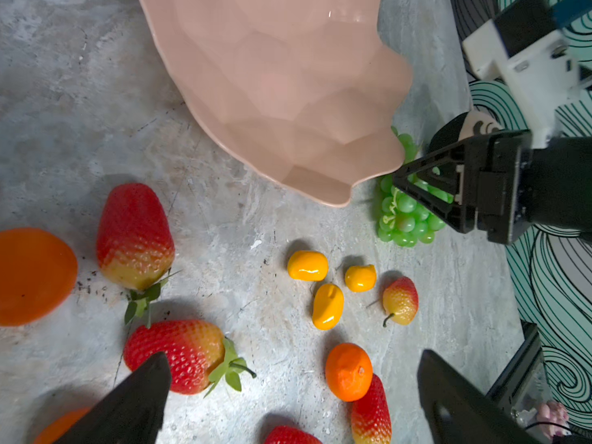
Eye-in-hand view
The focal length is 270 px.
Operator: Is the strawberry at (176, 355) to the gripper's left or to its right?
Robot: Left.
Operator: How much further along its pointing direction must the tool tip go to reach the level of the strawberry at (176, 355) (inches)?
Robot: 1.7in.
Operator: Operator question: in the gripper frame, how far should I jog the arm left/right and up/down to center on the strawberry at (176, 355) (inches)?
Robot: Left: 2.7in, then down: 2.2in.
